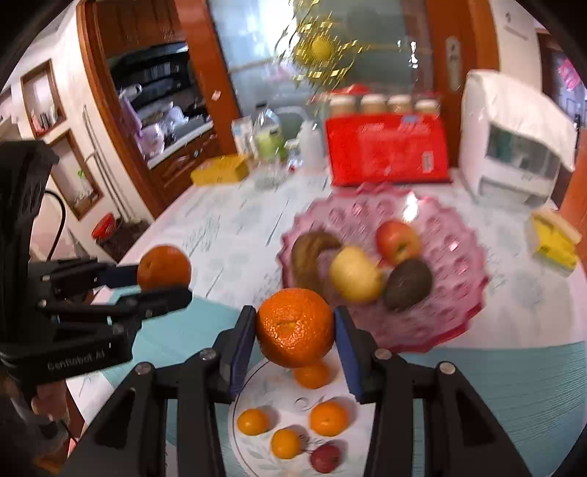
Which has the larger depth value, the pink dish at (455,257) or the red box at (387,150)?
the red box
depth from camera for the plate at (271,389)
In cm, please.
approx. 22.7cm
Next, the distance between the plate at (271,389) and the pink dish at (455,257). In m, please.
approx. 0.295m
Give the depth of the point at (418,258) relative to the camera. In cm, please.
approx. 24.5cm
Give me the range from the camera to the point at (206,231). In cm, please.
approx. 46.6cm
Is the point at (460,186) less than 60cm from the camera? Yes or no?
yes
